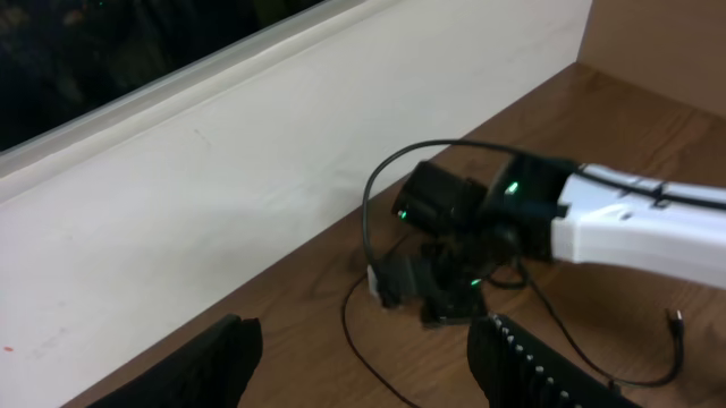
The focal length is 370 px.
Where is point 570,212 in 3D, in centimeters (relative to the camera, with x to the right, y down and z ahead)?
(15.3, 0.6, 27.4)

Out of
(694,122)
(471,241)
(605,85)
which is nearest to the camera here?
(471,241)

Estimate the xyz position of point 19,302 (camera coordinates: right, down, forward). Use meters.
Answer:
(-0.439, 0.124, 0.463)

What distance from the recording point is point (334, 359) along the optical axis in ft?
1.910

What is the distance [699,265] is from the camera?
0.245 m

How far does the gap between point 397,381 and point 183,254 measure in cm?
38.2

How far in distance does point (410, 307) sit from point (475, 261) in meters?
0.278

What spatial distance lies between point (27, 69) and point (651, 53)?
3.587 ft

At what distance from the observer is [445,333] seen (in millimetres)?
580

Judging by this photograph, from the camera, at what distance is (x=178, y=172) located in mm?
491

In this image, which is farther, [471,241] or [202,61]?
[202,61]

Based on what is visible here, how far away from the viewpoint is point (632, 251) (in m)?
0.264

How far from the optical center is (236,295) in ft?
2.242

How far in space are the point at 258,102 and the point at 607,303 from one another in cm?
60.4

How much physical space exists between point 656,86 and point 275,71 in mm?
868

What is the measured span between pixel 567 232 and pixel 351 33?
40.4 cm

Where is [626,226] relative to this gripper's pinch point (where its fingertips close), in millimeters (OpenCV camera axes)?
(183, -19, 160)

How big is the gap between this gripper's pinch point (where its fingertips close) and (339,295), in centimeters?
57.2

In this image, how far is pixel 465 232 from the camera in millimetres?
346

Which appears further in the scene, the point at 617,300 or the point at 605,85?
the point at 605,85

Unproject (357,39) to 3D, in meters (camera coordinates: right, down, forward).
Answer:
(-0.011, -0.243, 0.538)

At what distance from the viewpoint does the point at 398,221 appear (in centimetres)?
73.2

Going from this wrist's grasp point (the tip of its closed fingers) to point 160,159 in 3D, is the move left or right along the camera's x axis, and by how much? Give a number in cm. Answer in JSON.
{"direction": "left", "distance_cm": 26.0}

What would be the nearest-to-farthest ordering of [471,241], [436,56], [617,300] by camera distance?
[471,241] < [617,300] < [436,56]

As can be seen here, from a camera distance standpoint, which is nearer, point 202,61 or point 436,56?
point 202,61

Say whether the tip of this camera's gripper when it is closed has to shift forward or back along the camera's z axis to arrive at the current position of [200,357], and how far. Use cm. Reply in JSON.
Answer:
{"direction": "back", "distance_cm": 2.5}

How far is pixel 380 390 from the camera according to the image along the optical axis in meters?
0.543
